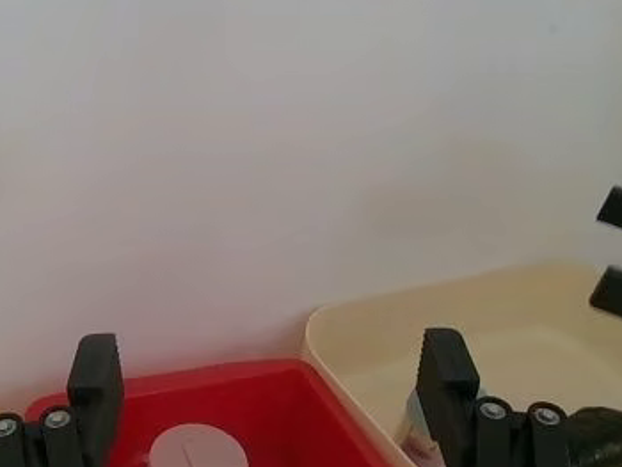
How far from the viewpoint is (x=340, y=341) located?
530 millimetres

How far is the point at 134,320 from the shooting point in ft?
1.300

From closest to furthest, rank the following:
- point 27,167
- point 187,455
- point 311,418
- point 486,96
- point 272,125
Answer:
1. point 27,167
2. point 187,455
3. point 272,125
4. point 311,418
5. point 486,96

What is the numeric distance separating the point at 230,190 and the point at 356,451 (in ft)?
0.546

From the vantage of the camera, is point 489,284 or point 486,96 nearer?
point 486,96

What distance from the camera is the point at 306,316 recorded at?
19.86 inches

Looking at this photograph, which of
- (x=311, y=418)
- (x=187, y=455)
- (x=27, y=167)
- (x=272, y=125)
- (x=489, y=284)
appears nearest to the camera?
(x=27, y=167)

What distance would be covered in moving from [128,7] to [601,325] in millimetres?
560

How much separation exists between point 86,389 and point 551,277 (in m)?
0.608

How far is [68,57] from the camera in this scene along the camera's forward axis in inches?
11.65

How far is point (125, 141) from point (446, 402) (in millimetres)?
228

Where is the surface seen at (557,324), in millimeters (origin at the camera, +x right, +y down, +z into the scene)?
(243, 91, 710)

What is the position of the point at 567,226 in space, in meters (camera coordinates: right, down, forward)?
(0.238, -0.005, 0.677)

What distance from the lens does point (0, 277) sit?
0.325 metres

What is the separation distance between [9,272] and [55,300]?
0.034 m

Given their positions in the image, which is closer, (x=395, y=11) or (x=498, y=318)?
(x=395, y=11)

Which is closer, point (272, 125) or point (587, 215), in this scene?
point (272, 125)

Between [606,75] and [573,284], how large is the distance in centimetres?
21.6

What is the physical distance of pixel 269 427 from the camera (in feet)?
1.497

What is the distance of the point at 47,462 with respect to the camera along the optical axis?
137 millimetres

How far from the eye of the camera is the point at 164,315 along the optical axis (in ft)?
1.347

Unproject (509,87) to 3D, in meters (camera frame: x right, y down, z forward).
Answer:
(0.137, -0.100, 0.510)

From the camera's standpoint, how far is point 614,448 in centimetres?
55.2
